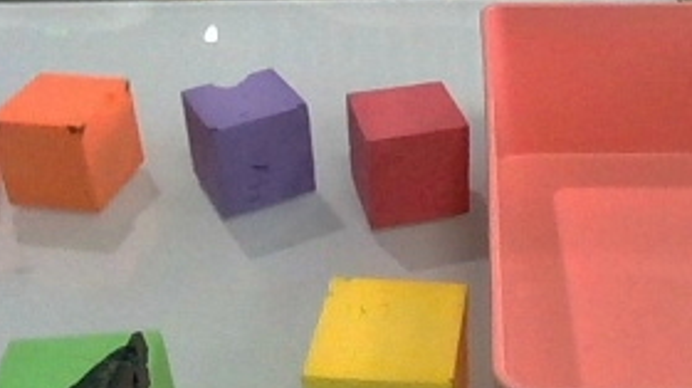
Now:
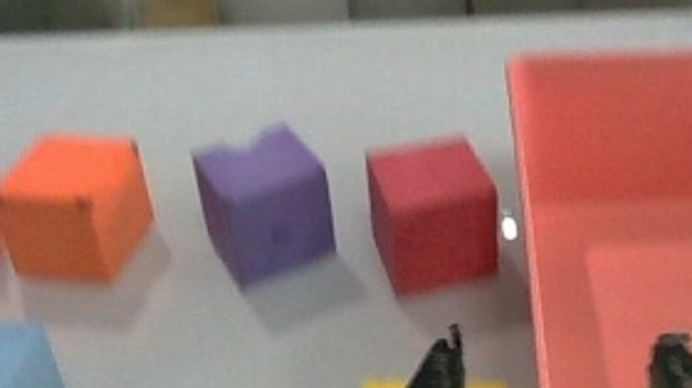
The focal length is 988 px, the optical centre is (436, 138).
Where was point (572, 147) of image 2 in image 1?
[544, 95]
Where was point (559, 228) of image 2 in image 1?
[529, 167]
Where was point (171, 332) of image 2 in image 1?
[155, 253]
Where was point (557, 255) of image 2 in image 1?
[523, 185]
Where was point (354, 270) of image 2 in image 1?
[333, 206]
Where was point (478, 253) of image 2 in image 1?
[450, 190]
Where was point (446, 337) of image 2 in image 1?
[416, 263]
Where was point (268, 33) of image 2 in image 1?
[261, 2]
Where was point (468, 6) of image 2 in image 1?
out of view
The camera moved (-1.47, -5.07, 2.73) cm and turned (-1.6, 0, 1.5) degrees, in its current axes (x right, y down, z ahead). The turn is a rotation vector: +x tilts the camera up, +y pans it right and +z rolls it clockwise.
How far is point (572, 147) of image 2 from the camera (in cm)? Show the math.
Same point in image 1: (544, 95)
Lens distortion: small
With the camera's turn undone = (544, 95) rotated by (1.6, 0, -1.5) degrees = (543, 65)
Disparity in y = 65 - 147 = -82 px
Pixels from centre = 65 - 138 = -73 px
Depth = (focal length × move down - pixels from centre × move ahead) / disparity = (988 × (-5.07) - (-73) × 2.73) / (-82) = (-5009.16 - (-199.29)) / (-82) = -4809.87 / (-82) = 58.7 cm
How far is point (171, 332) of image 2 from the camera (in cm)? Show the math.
Same point in image 1: (155, 253)
Lens distortion: small
With the camera's turn undone = (155, 253) rotated by (1.6, 0, -1.5) degrees = (159, 232)
Disparity in y = 232 - 332 = -100 px
Pixels from centre = 232 - 138 = 94 px
Depth = (focal length × move down - pixels from centre × move ahead) / disparity = (988 × (-5.07) - 94 × 2.73) / (-100) = (-5009.16 - 256.62) / (-100) = -5265.78 / (-100) = 52.7 cm
